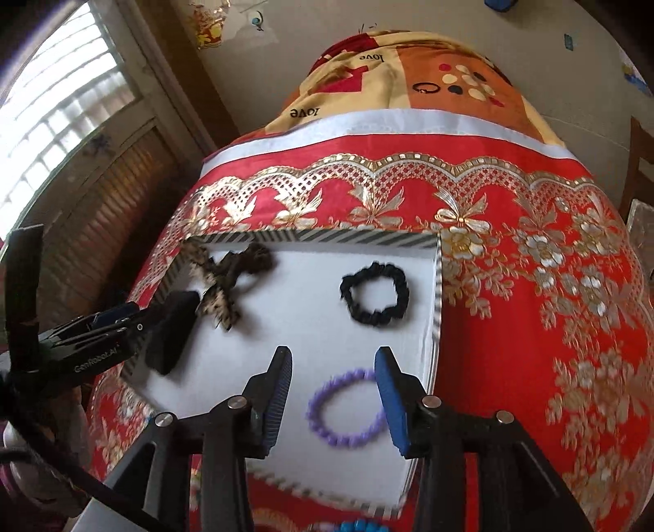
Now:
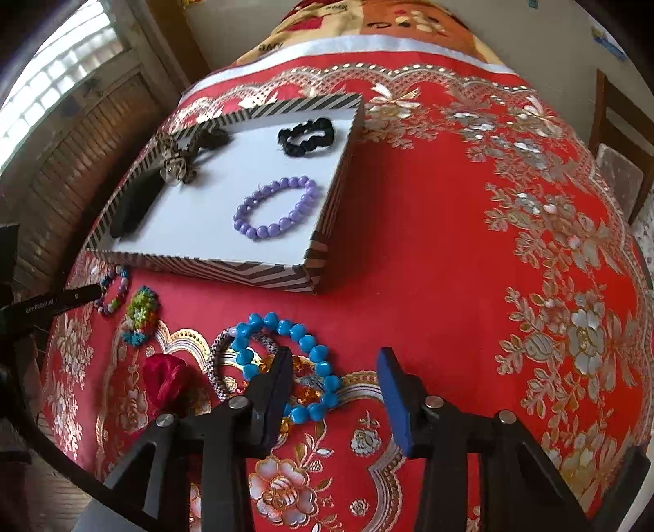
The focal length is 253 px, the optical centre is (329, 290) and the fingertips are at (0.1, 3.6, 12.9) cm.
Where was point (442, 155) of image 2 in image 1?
[519, 325]
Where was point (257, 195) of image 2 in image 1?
[329, 389]
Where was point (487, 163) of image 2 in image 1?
[557, 326]
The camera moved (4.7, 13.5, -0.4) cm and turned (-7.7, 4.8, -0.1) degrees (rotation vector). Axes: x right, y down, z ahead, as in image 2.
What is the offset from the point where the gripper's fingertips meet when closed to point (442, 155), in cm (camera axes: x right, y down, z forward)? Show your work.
Match in image 1: (519, 325)
Lens distortion: too large to triangulate
Estimated depth ≈ 19.9 cm
Right of the camera ≈ 10.9 cm
Down from the camera ≈ -12.8 cm
Offset = (right, down, depth) - fingertips = (10.9, -12.8, 19.9) - (0.1, 3.6, 12.9) = (10.8, -16.4, 7.0) cm
Between the fingers? no
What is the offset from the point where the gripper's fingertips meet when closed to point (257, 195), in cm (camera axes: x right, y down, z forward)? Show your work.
Match in image 1: (329, 389)
Lens distortion: too large to triangulate
Estimated depth ≈ 20.4 cm
Right of the camera ≈ -6.2 cm
Down from the camera ≈ -8.2 cm
Offset = (right, down, depth) - fingertips = (-6.2, -8.2, 20.4) - (0.1, 3.6, 12.9) = (-6.3, -11.8, 7.5) cm
Between the fingers? no
